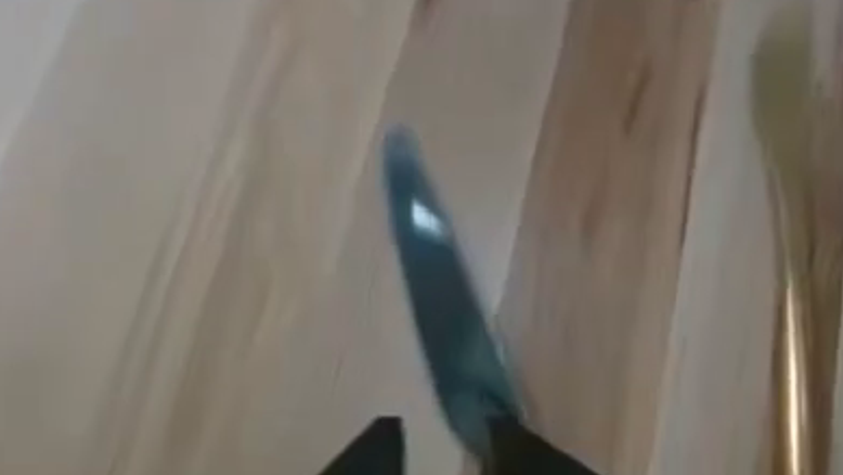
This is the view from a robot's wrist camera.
Q: An instruction says 'move ___ from the gold utensil seen at x=796, y=367 to reach the silver knife seen at x=434, y=302' in the camera's view. Which word would make it wrong, right or left?
A: right
Q: Sweeping the silver knife seen at x=434, y=302 away from the gold utensil seen at x=796, y=367 means moving it which way in the image, right or left?
A: left
